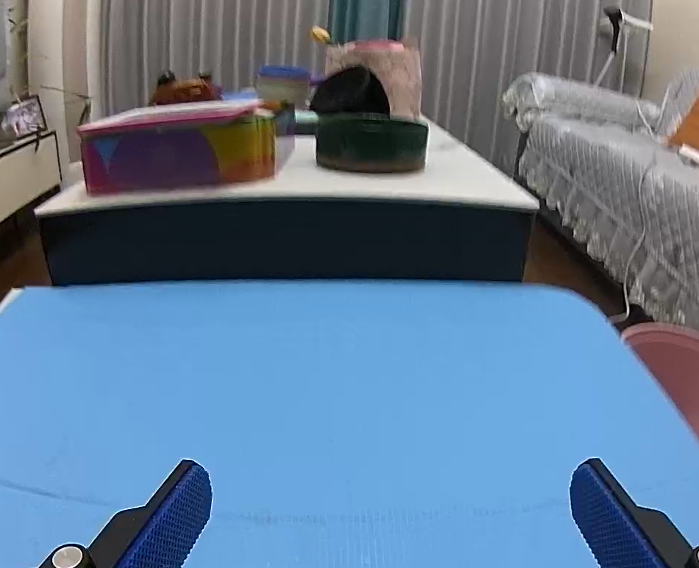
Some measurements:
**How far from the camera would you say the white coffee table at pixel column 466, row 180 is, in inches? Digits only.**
21.2

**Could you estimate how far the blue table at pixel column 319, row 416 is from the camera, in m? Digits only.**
0.318

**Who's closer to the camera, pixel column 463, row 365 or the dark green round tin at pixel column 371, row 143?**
pixel column 463, row 365

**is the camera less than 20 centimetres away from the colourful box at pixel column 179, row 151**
no

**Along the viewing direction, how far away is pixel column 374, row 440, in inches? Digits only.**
11.7

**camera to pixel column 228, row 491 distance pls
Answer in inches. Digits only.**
10.1

